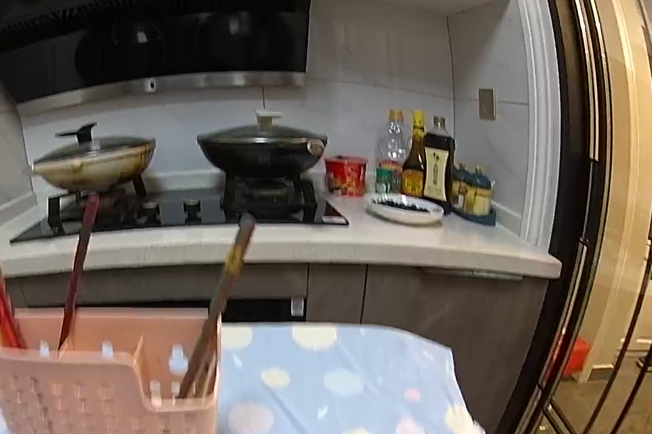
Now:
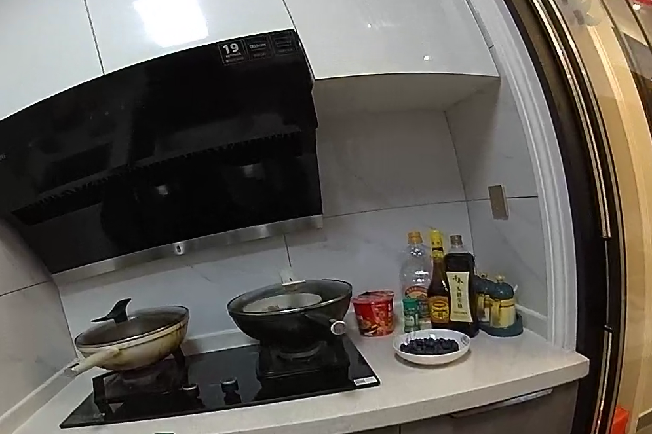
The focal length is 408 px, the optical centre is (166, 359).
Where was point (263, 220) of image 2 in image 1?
[240, 69]
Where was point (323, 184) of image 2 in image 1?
[310, 48]
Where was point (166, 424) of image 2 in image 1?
[121, 236]
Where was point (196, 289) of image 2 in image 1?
[164, 128]
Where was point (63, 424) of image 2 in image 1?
[13, 239]
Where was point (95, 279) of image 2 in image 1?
[61, 112]
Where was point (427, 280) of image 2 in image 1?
[403, 156]
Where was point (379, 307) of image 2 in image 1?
[351, 168]
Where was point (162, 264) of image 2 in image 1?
[131, 100]
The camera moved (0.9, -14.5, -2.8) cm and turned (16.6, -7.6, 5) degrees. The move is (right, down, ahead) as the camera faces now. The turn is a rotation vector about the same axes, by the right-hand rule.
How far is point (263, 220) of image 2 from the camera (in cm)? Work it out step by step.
Same point in image 1: (240, 69)
Lens distortion: too large to triangulate
Depth by eye ≈ 110.7 cm
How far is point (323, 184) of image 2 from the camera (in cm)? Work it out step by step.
Same point in image 1: (310, 48)
Lens distortion: too large to triangulate
Depth by eye ≈ 110.1 cm
